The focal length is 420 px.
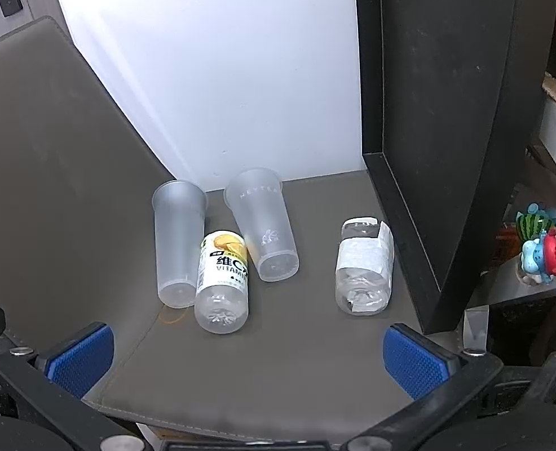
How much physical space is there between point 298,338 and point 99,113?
1.423 feet

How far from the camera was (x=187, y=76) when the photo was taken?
0.636 m

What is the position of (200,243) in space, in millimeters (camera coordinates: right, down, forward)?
(-104, 24, 563)

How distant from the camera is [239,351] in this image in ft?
1.477

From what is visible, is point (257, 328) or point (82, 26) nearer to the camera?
point (257, 328)

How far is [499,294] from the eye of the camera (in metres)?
0.372

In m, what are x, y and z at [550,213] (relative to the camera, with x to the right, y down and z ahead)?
(0.226, -0.010, 0.295)

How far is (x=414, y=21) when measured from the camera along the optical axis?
414 millimetres

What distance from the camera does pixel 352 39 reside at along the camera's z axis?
1.831 ft

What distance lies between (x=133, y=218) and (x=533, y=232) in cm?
51.7

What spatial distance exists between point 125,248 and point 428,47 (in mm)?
464

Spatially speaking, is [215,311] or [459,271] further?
[215,311]

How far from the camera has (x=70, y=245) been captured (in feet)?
1.575

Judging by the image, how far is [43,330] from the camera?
41.1 cm

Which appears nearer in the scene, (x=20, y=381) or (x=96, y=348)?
(x=20, y=381)

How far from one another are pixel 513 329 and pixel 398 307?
0.281 metres

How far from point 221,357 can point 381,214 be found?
291 millimetres

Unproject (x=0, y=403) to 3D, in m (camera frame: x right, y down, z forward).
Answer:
(-0.058, 0.038, 0.069)

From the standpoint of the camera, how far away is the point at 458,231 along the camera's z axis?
389mm

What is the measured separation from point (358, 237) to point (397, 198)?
0.142 meters

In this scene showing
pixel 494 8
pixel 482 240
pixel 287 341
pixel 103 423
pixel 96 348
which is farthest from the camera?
pixel 287 341

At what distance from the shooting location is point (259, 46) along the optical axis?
23.14 inches

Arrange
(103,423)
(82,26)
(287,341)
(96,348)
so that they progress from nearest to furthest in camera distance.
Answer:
1. (103,423)
2. (96,348)
3. (287,341)
4. (82,26)
